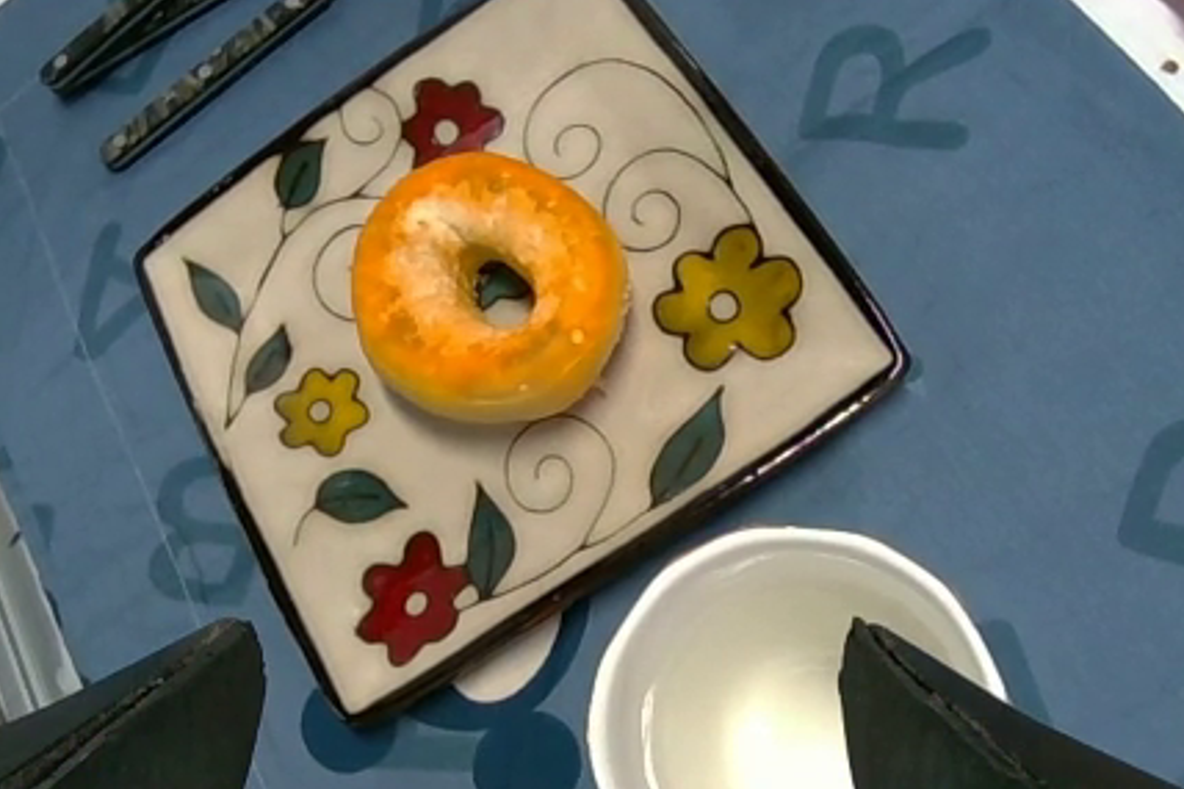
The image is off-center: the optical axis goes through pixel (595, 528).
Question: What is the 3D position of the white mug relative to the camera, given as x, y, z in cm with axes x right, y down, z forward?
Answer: 4.5, 5.0, 24.9

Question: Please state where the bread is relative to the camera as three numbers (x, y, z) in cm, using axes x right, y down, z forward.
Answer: -3.6, -8.2, 36.5

